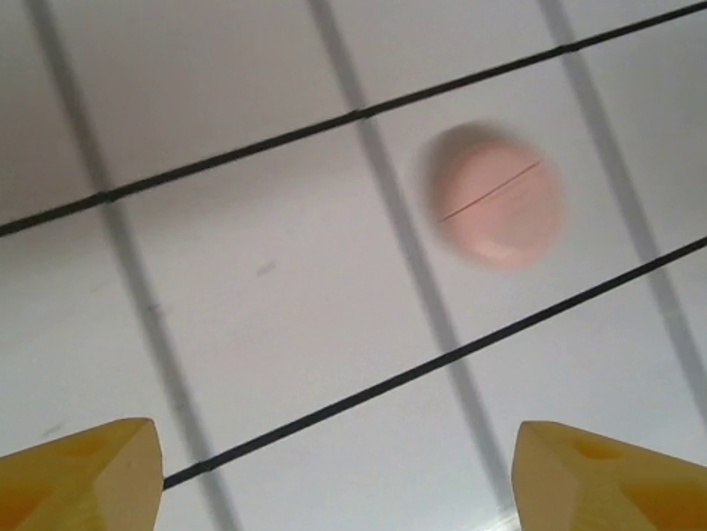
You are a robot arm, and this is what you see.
- depth of point (626, 331)
A: 14.9 centimeters
B: 41.7 centimeters
C: 25.0 centimeters
D: 8.9 centimeters
- C
- I want the depth gap: how far behind point (100, 145) is point (522, 2)?
A: 4.6 centimeters
B: 8.7 centimeters
C: 16.3 centimeters
- A
- how much deeper in the frame is point (662, 391) than point (27, 176)
A: 8.6 centimeters
B: 5.9 centimeters
- B
- Report the point-to-point distance between point (100, 145) and point (662, 391).
A: 47.4 centimeters
B: 178.2 centimeters
C: 24.5 centimeters
D: 91.9 centimeters
- C
- How far do you reckon point (626, 331) is from point (383, 357)?
A: 10.7 centimeters
B: 5.0 centimeters
C: 2.3 centimeters
D: 1.1 centimeters
- A
- How far away does point (62, 295) sit from the point where this was shot?
A: 19.5 centimeters
B: 9.8 centimeters
- A
- Tell me the distance between the camera and point (383, 357).
A: 40.0 centimeters
B: 71.8 centimeters
C: 22.3 centimeters
- C
- What's the distance between point (522, 2) and point (27, 176)?
A: 12.0 centimeters
B: 20.9 centimeters
C: 36.6 centimeters
- B
